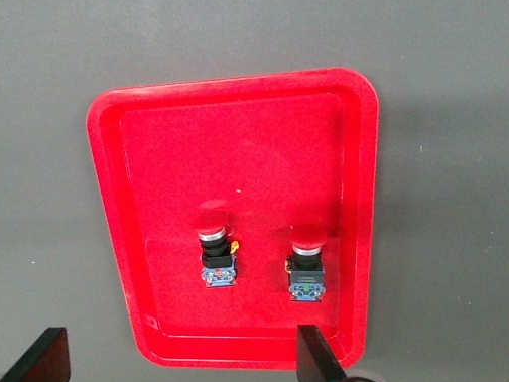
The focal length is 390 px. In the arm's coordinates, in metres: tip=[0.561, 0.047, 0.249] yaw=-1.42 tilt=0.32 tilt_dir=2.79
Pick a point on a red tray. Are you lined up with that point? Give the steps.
Red tray: at (226, 149)
Where the gripper would land: (236, 174)
Gap right in the image ~ -0.010 m
Gap up in the image ~ 0.026 m
Image right, in the arm's axes = (cos(yaw), sin(yaw)) = (cos(-1.42), sin(-1.42)) = (0.150, -0.989)
Image up, in the arm's axes = (-sin(yaw), cos(yaw)) = (0.989, 0.150)
Move = gap right * image right + gap up * image up = -0.010 * (0.150, -0.989) + 0.026 * (0.989, 0.150) = (0.024, 0.014) m
Goal = tip + move = (0.561, 0.047) + (0.024, 0.014) = (0.585, 0.061) m
Length of the move = sqrt(0.024**2 + 0.014**2) = 0.028 m
Lined up (within 0.02 m)? 0.028 >= 0.02, so no
